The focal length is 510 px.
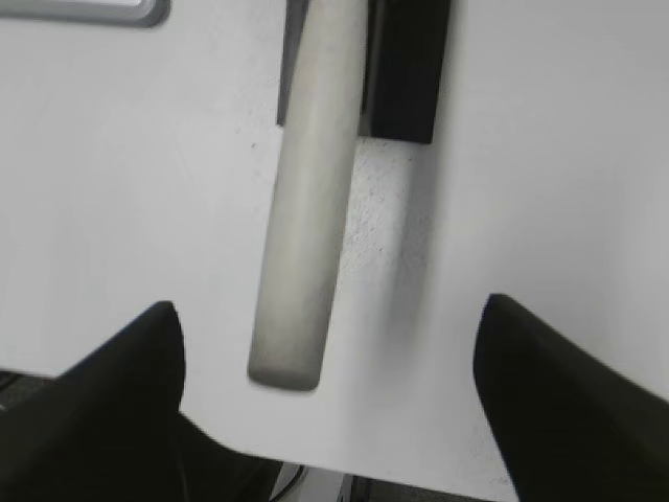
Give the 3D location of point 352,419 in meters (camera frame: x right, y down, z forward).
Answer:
(0.009, 0.100, 0.274)

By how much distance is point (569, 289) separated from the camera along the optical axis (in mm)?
255

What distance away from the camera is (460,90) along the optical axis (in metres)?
0.249

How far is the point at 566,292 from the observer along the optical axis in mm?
256

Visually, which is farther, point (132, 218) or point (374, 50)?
point (132, 218)

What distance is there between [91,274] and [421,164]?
18.5cm

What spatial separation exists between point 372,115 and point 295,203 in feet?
0.479

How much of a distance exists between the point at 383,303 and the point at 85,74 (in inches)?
7.60

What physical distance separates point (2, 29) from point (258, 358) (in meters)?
0.251

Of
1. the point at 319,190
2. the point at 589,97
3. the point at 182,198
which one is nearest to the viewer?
the point at 319,190

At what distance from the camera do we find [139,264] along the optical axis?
0.276 m

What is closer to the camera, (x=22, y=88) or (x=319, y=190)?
(x=319, y=190)

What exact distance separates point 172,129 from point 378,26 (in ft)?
0.377

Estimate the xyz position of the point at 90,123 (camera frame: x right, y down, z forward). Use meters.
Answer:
(-0.128, -0.056, 0.268)

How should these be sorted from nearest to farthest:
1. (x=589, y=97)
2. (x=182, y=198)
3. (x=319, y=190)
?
(x=319, y=190), (x=589, y=97), (x=182, y=198)

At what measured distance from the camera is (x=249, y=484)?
53.7 cm

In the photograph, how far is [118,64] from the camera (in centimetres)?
26.3

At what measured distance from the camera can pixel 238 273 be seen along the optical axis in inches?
10.66

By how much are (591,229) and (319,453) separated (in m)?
0.181

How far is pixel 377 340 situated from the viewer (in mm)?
268

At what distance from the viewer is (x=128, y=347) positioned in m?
0.094

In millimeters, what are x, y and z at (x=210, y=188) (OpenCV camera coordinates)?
(-66, -22, 267)

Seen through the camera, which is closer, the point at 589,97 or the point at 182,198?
the point at 589,97
